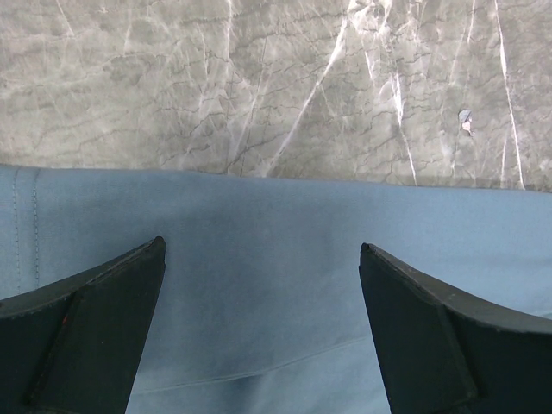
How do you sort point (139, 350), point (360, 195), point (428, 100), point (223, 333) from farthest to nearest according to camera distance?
point (428, 100) → point (360, 195) → point (223, 333) → point (139, 350)

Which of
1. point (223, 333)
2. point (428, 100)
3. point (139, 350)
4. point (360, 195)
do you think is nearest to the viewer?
point (139, 350)

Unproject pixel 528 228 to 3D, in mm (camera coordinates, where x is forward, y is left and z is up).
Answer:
(234, -178, -13)

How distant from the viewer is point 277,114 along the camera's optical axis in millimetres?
186

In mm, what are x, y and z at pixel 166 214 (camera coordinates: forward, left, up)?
(156, 50, -2)

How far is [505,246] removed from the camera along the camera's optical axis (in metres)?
0.23

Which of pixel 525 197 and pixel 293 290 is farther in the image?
pixel 525 197

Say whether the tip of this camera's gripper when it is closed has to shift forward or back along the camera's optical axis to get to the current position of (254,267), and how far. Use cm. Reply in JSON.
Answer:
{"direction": "forward", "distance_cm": 2.5}

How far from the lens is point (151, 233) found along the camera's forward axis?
155 millimetres

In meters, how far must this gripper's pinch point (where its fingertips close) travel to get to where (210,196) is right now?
0.04

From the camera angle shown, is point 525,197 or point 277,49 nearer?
point 277,49

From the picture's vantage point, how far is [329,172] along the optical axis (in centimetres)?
19.9

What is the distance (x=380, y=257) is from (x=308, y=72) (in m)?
0.12

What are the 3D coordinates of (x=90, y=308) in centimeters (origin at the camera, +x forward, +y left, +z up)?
(9.0, 5.0, -2.7)

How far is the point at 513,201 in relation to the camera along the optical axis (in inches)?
9.06

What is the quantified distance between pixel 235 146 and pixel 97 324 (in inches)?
4.41

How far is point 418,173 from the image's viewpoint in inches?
8.70

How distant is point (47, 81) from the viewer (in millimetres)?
149

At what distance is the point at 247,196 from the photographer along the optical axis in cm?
16.8

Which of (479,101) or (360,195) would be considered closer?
(360,195)

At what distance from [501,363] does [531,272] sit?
0.24 meters

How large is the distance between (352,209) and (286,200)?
0.133ft

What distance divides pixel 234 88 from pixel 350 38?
0.261 feet

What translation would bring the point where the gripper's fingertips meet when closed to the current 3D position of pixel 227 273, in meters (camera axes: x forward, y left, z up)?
(0.020, 0.018, -0.015)

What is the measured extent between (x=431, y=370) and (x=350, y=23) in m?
0.19

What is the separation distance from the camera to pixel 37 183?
0.462 ft

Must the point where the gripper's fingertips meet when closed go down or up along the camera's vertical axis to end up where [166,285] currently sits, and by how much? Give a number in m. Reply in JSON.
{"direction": "down", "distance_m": 0.018}
